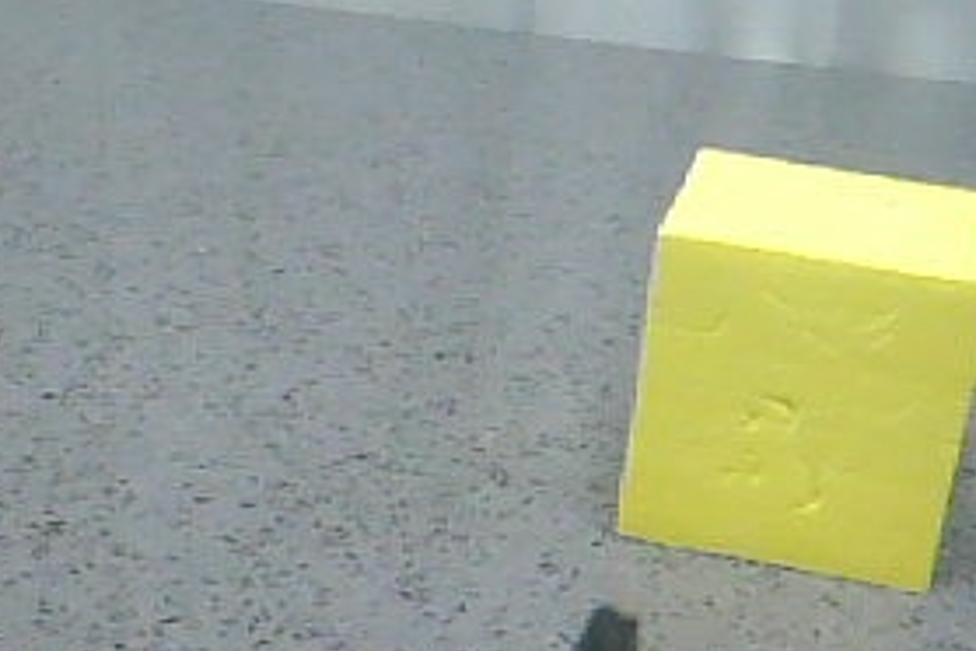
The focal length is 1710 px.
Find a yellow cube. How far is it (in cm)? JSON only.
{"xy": [823, 299], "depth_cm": 30.1}
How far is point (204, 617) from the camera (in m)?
0.29
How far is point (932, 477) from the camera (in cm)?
31.1
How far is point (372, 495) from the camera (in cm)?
33.3
